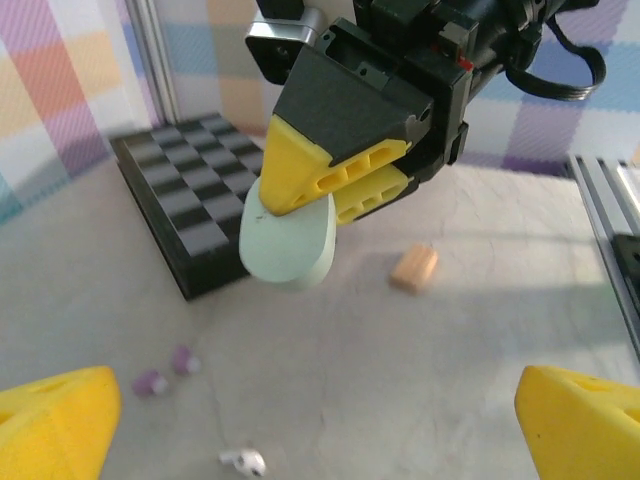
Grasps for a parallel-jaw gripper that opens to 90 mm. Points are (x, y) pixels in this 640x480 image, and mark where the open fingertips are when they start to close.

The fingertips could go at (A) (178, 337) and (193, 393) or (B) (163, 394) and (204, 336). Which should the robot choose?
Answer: A

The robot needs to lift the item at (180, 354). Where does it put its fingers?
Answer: [[161, 345], [215, 383]]

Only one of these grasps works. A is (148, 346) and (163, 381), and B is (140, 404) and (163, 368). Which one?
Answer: B

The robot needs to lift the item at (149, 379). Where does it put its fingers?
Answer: [[145, 407], [159, 364]]

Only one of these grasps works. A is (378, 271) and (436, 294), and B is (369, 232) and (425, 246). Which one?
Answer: A

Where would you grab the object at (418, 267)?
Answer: [[392, 261], [439, 280]]

